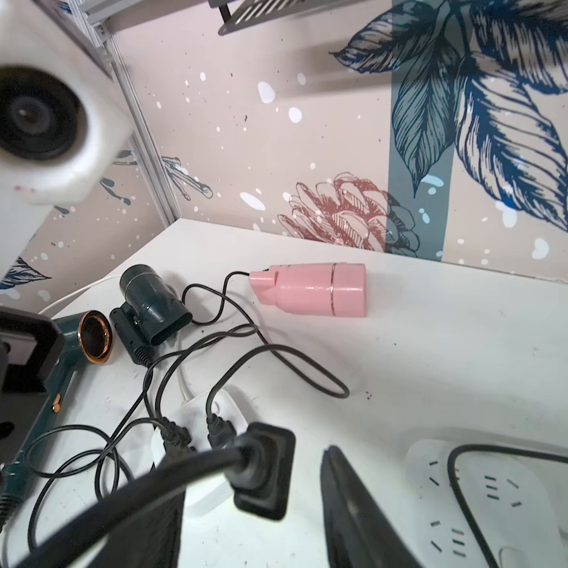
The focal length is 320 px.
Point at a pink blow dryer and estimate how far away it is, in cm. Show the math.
Location: (307, 288)
Edges: (251, 288), (365, 290)
Apparent size = sqrt((365 - 251)**2 + (290 - 288)**2) = 114 px
Actual size ~ 15.4 cm
Depth = focal length * actual size / apparent size = 320 * 15.4 / 114 = 43.2 cm
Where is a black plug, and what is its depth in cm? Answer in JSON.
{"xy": [222, 430], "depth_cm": 31.3}
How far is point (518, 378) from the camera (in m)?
0.330
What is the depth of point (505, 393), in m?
0.322
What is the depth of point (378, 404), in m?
0.344
